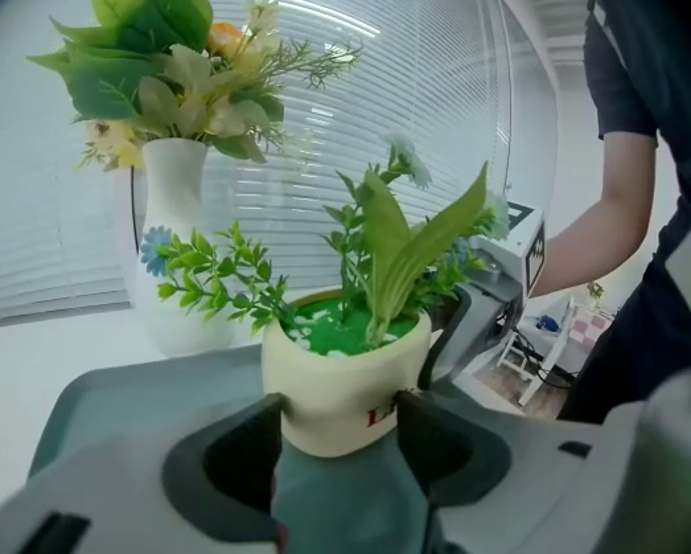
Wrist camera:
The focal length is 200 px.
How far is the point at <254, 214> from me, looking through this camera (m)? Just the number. 0.318
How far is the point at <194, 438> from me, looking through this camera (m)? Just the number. 0.036
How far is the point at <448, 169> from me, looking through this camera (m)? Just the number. 0.485
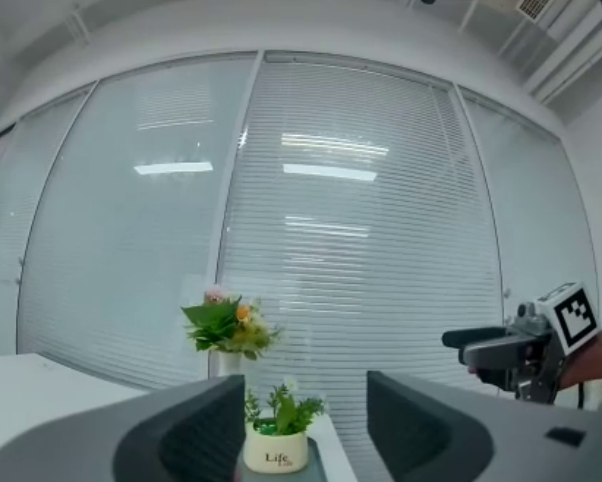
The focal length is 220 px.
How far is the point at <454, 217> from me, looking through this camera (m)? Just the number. 0.747
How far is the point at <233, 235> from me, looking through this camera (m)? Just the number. 0.700
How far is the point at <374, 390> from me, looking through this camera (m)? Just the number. 0.076
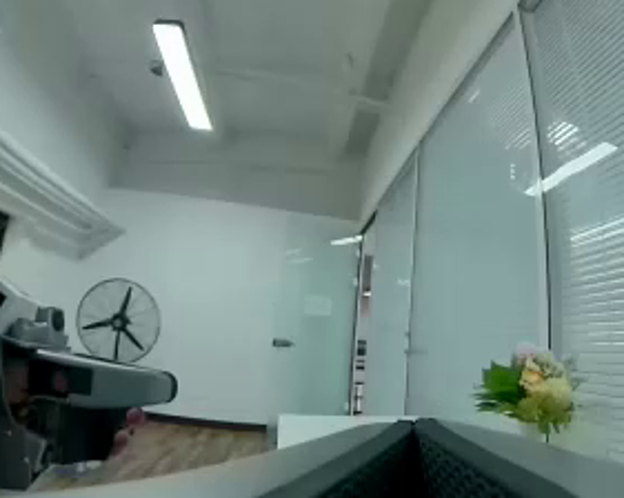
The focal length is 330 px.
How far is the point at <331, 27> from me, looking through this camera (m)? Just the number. 2.502
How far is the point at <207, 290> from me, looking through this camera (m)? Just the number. 3.340
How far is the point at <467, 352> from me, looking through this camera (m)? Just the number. 1.091
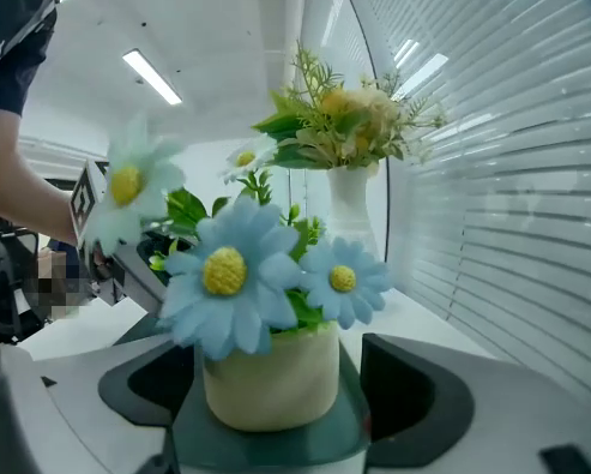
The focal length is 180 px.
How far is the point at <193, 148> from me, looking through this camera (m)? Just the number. 2.783
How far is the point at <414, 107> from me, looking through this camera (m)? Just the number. 0.193
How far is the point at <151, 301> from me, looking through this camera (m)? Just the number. 0.106
